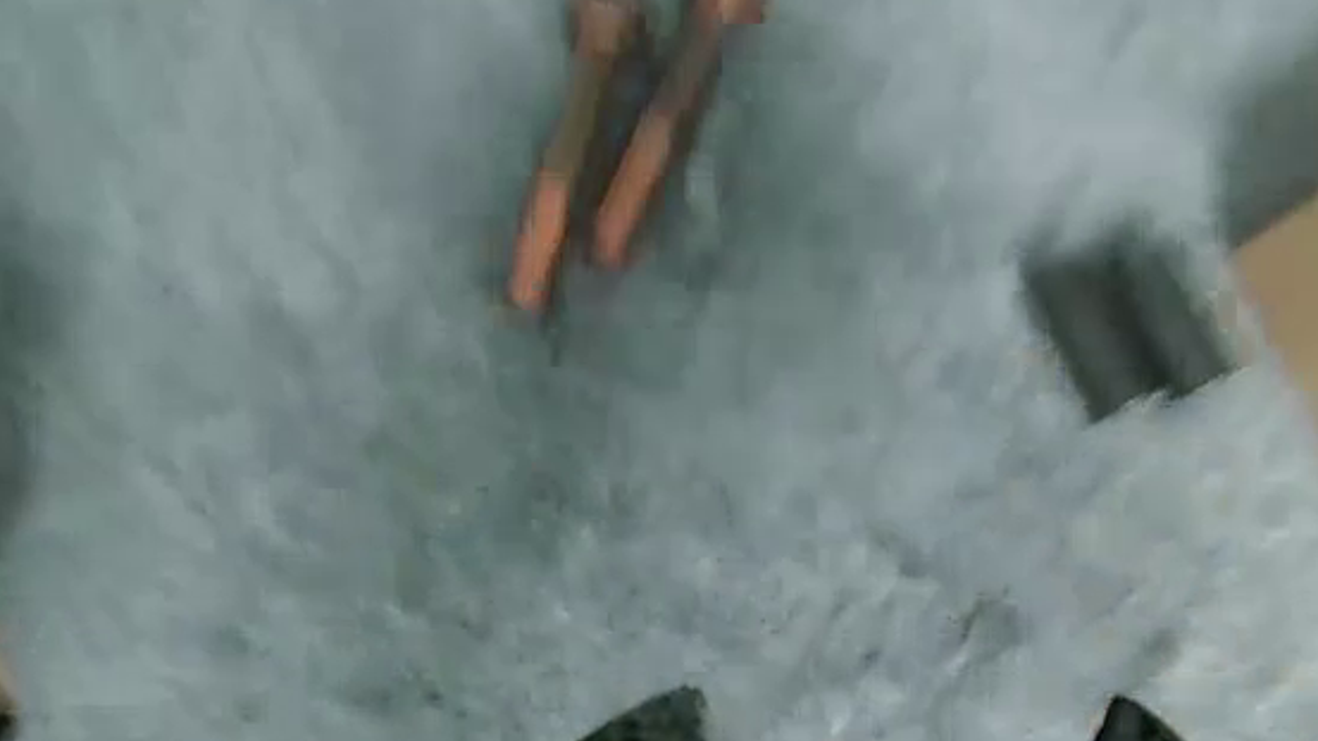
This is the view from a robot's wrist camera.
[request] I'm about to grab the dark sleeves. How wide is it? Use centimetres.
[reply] The width of the dark sleeves is 3.0 cm.
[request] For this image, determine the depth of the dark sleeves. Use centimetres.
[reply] The dark sleeves has a depth from the camera of 23.4 cm.
